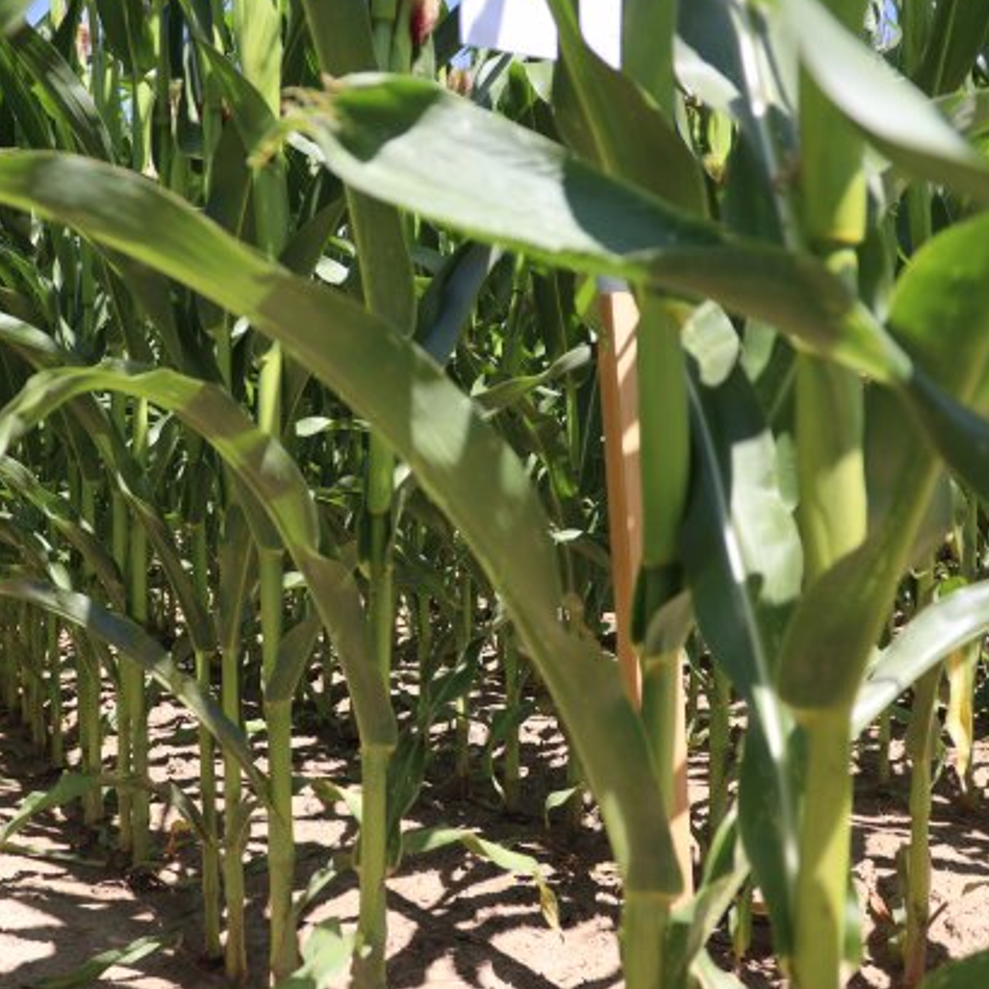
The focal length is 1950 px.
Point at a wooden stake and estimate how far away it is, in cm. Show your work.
Location: (633, 517)
Opposite edges: (604, 281), (686, 893)
Apparent span = √((686 - 604)² + (893 - 281)²) = 617 px
Real span ≈ 39.3 cm
Depth = focal length × real span / apparent span = 1950 × 39.3 / 617 = 124.2 cm
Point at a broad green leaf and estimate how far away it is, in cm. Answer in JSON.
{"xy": [348, 375], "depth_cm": 95.2}
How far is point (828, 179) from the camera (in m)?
0.945
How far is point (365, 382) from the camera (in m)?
0.953
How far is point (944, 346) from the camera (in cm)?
90.5
